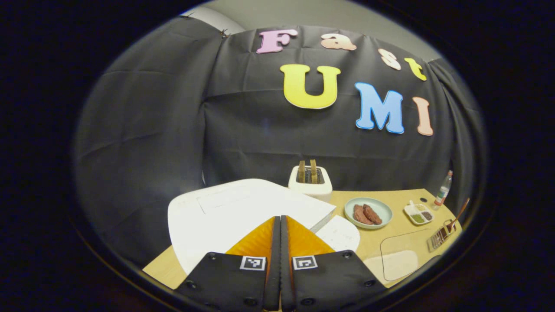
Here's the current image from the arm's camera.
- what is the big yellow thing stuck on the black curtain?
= it's a letter u.
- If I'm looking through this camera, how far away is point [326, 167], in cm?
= 71.6
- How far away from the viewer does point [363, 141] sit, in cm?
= 64.3
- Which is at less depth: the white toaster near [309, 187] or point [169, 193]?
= white toaster near [309, 187]
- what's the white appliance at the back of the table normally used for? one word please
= toasting
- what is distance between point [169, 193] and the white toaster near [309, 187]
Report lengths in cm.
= 77.4
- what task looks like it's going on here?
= it looks like a gripper is being used to prepare some food at a table.
